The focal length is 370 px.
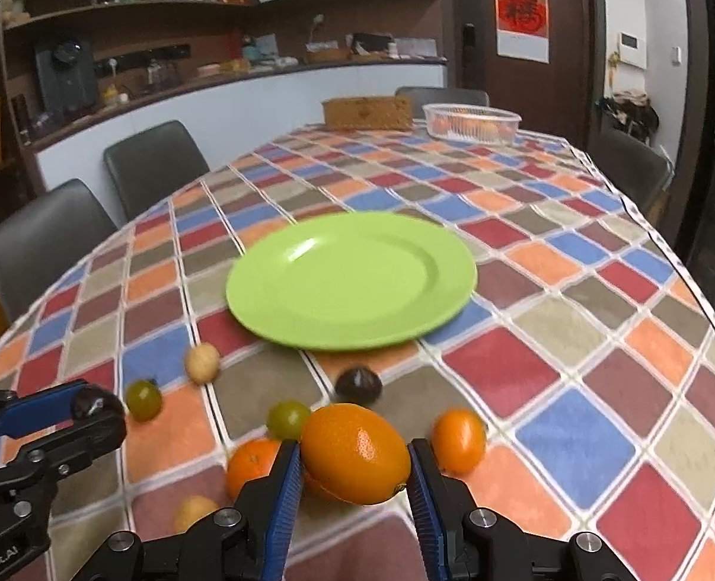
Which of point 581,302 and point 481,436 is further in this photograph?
point 581,302

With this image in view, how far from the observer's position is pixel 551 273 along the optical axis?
33.5 cm

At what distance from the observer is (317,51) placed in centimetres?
187.6

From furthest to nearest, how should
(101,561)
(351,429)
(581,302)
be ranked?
(581,302) → (351,429) → (101,561)

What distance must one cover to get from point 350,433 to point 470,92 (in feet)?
4.745

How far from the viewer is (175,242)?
46.4 centimetres

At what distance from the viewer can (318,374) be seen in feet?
0.800

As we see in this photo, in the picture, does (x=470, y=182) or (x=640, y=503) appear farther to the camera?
(x=470, y=182)

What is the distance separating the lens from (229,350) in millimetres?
270

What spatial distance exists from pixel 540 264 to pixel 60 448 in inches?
15.99

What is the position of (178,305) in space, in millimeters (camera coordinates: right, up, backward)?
(-176, -9, -331)

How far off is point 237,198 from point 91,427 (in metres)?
0.515

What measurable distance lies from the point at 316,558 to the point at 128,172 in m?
1.198

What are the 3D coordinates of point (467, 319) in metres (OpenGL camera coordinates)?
(0.087, -0.021, -0.282)

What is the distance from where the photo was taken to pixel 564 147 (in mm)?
882

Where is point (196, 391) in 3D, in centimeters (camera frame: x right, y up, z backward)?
(-11.6, -6.9, -23.7)

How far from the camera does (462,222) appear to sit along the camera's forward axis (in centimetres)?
43.2

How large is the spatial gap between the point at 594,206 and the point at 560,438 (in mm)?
474

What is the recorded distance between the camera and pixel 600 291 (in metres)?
0.307

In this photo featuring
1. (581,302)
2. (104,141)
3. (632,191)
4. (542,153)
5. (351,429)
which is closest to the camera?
(351,429)

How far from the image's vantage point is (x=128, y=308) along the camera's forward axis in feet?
1.114

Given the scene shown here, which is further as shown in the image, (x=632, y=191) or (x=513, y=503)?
(x=632, y=191)

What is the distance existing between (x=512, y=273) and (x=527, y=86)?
2298 millimetres
